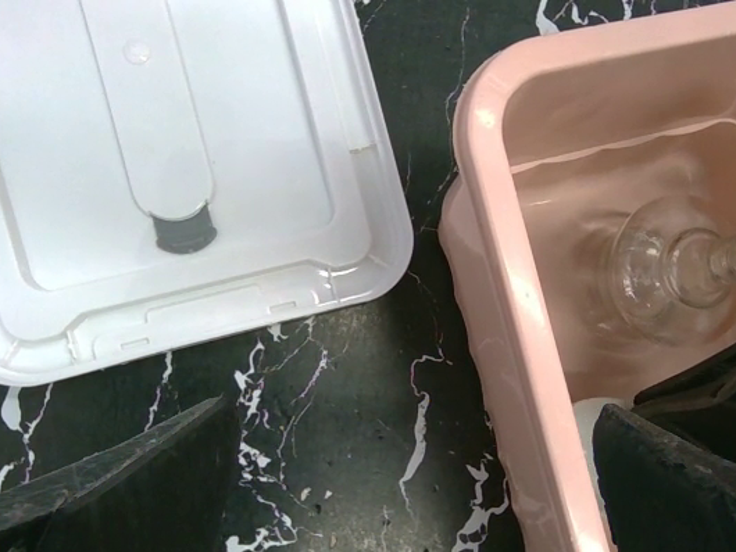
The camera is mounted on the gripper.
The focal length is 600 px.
Straight-line range from the fingertips to the white lid at pixel (90, 117): 24.5cm.
The gap from the gripper tips to the pink tub at pixel (724, 65) is around 18.6cm.
